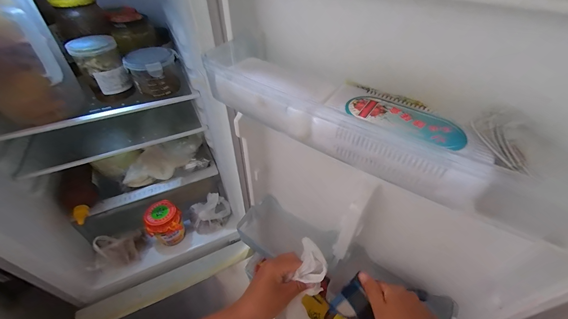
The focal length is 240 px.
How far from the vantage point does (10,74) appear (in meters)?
0.409

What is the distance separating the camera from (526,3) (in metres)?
0.171

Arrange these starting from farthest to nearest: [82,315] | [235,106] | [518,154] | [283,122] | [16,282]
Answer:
[82,315]
[16,282]
[235,106]
[283,122]
[518,154]

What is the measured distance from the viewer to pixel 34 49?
418 millimetres

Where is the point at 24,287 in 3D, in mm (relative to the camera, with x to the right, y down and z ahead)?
(-644, 318, 603)

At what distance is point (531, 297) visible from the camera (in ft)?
0.818

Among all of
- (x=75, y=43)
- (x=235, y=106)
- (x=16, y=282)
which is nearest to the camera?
(x=235, y=106)

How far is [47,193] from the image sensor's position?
1.960 ft

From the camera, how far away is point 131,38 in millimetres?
547

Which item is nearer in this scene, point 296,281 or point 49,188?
point 296,281

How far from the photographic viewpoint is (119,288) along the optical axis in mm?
703

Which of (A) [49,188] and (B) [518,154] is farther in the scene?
(A) [49,188]

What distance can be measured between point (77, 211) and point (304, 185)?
1.872 ft

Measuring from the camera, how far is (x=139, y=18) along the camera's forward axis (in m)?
0.542

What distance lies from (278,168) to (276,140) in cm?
6.3

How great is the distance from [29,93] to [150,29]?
0.266m

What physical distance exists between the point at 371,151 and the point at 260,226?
1.225 feet

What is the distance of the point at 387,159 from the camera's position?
0.184 meters

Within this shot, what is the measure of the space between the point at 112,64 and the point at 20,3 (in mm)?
171

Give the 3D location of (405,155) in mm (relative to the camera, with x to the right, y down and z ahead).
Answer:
(86, -3, 173)

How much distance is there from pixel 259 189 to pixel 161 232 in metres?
0.376

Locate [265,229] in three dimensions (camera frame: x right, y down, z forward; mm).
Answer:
(-39, 146, 511)

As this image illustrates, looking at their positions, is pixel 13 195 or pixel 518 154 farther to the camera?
pixel 13 195
